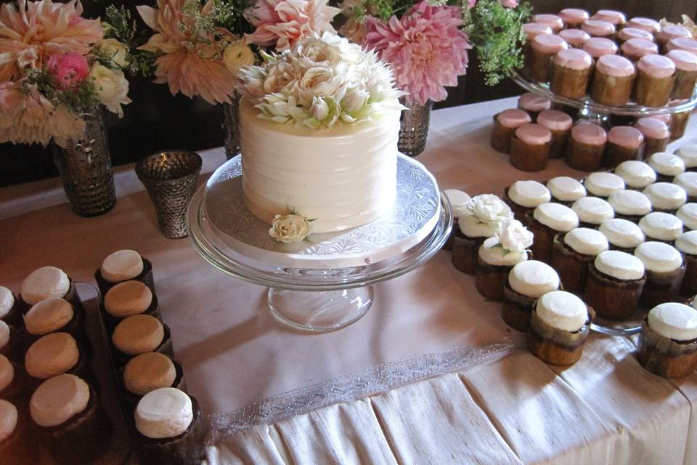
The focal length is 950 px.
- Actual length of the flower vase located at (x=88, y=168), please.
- Somewhere around 13.4 cm.
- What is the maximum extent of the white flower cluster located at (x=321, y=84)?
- Somewhere around 16.8 cm.
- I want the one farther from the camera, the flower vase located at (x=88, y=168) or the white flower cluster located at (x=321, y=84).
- The flower vase, I'd say.
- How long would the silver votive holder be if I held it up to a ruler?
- I make the silver votive holder about 11.4 cm.
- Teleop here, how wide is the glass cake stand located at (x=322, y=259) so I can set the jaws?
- Looks like 26.4 cm.
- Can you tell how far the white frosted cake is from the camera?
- The camera is 96.5 cm from the white frosted cake.
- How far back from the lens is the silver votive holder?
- Looks like 118.4 cm.
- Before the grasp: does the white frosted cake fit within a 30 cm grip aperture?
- Yes
